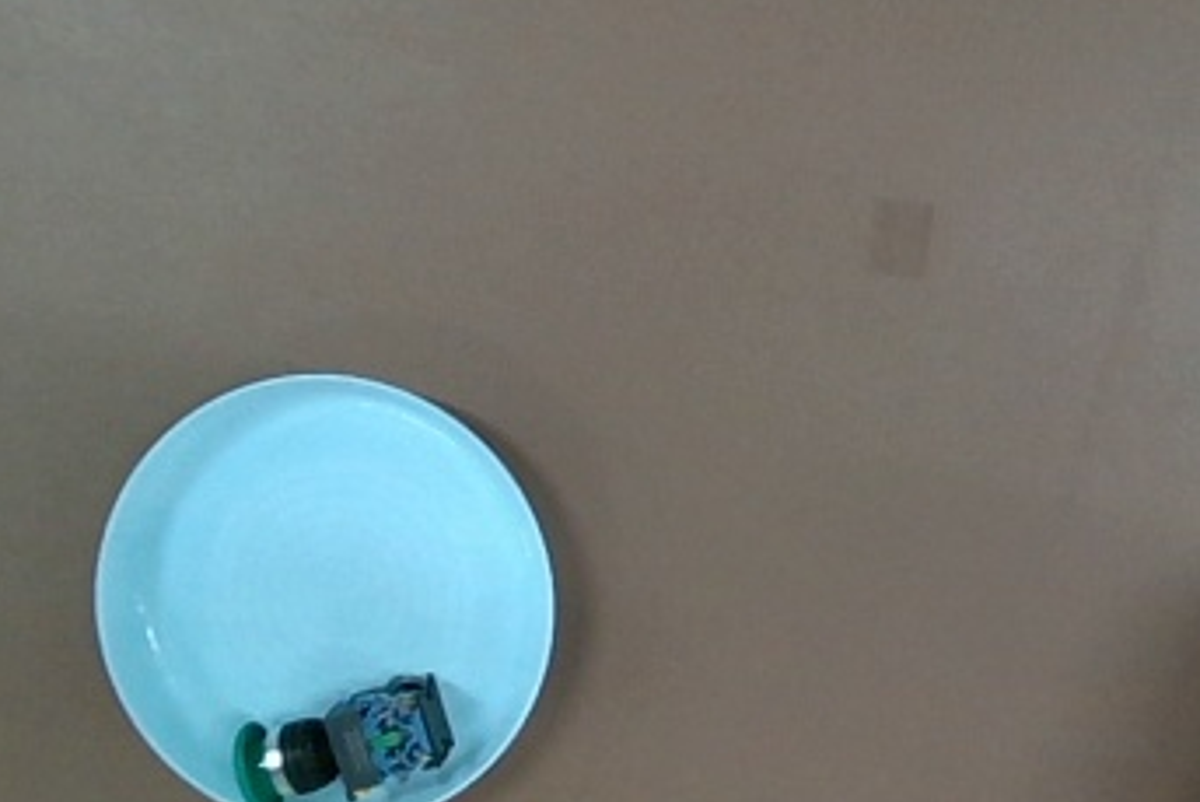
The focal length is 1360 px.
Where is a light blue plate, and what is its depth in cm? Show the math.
Position in the image: (313, 523)
Opposite edges: (96, 604), (554, 604)
Size in pixels = 554 − 96 = 458 px
Actual size ≈ 18.7 cm
Depth = focal length × actual size / size in pixels = 1360 × 18.7 / 458 = 55.5 cm
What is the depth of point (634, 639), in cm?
55.6
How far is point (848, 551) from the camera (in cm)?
55.0
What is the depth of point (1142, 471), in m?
0.54
